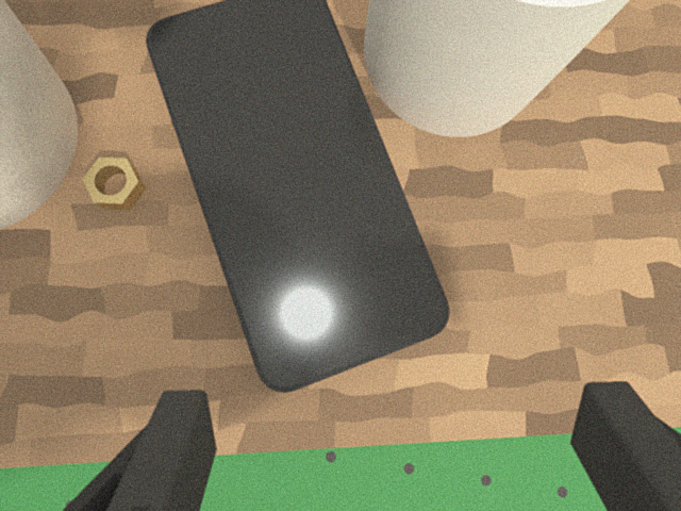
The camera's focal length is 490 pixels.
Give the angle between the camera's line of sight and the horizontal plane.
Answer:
79°
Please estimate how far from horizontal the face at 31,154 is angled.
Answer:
84°
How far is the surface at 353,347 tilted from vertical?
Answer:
90°
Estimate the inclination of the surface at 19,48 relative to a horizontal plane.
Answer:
85°
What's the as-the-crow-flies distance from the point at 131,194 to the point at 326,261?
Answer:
0.070m
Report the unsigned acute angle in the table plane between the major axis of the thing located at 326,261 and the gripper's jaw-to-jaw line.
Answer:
71°
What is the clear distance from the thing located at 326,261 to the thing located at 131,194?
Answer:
0.017m
